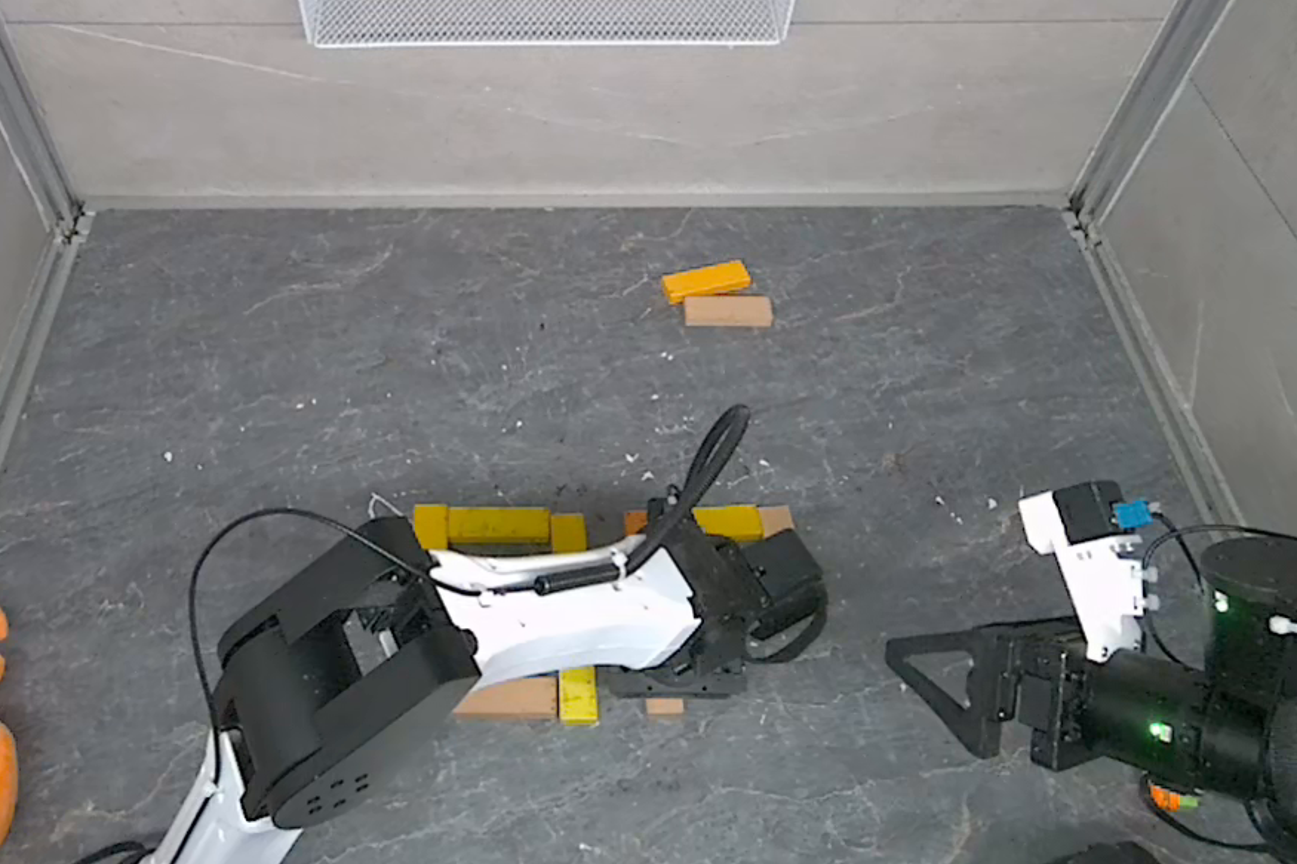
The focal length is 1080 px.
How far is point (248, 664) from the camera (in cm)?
52.1
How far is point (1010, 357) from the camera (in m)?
1.102
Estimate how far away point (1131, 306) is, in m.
1.213
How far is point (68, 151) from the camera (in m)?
1.199
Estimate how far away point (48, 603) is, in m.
0.926
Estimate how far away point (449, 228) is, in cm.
121.4
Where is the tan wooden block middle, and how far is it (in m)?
(707, 311), 1.122 m
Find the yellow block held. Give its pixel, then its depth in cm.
(467, 526), 96.2 cm
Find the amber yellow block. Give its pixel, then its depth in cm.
(731, 276), 116.2 cm
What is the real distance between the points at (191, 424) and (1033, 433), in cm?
81.8
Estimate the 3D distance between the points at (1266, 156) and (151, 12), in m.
1.072
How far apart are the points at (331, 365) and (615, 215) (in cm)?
36.4
